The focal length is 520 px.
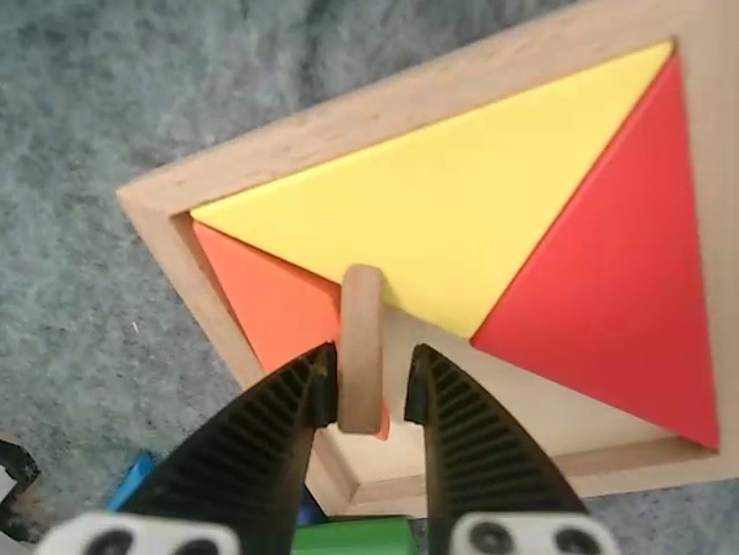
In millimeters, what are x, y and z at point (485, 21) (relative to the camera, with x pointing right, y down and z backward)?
(24, -49, -103)

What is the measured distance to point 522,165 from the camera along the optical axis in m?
0.107

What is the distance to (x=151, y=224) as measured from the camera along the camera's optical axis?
125mm

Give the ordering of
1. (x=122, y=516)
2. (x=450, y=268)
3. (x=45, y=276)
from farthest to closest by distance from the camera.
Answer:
(x=45, y=276) → (x=450, y=268) → (x=122, y=516)

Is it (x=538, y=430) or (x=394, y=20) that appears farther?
(x=538, y=430)

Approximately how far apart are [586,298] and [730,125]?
1.74 inches

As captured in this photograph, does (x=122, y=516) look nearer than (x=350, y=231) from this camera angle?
Yes

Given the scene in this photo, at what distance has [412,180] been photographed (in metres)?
0.111

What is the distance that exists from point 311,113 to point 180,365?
0.295ft

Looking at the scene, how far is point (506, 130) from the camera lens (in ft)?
0.340

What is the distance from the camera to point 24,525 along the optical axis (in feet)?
0.691

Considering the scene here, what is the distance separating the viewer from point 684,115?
0.322ft

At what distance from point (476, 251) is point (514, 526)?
0.060 m

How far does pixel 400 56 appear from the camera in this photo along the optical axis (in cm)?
10.7

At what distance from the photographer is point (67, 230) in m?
0.137

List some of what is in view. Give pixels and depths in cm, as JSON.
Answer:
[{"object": "square wooden tray", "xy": [348, 110], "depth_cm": 10.5}, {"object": "large red triangle", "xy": [624, 279], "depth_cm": 11.7}, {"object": "large yellow triangle", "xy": [462, 231], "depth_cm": 11.6}]

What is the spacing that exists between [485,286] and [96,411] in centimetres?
13.2

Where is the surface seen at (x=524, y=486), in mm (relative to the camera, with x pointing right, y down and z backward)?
(26, 34, -85)
